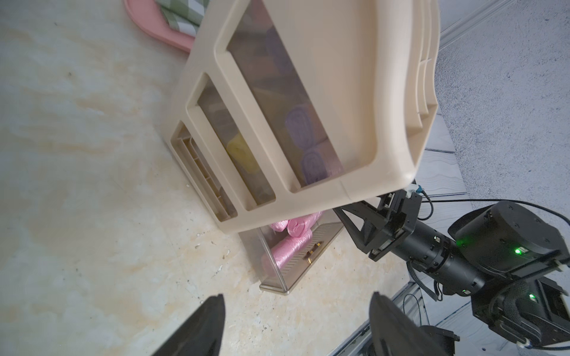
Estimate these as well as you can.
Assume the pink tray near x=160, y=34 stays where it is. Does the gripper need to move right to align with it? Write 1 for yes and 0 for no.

0

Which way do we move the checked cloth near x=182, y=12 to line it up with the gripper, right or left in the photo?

Right.

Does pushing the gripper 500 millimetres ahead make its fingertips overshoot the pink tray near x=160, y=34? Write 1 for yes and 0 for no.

1

